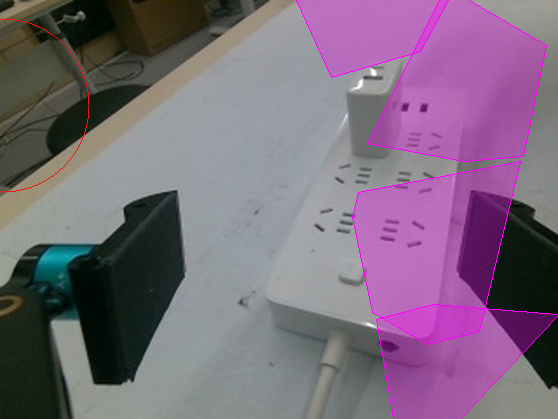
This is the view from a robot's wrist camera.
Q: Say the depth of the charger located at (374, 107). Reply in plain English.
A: The charger located at (374, 107) sits about 230 millimeters away.
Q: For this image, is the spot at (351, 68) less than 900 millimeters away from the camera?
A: yep
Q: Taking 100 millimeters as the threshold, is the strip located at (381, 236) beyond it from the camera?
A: yep
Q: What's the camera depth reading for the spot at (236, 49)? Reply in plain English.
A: Its depth is about 511 millimeters.
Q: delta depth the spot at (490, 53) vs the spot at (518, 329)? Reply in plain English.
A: Depth difference is 298 millimeters.
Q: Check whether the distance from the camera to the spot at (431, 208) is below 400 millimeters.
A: yep
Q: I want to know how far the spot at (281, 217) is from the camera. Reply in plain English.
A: The camera is 276 millimeters from the spot at (281, 217).
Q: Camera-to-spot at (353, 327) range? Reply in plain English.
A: It's roughly 179 millimeters from the lens.
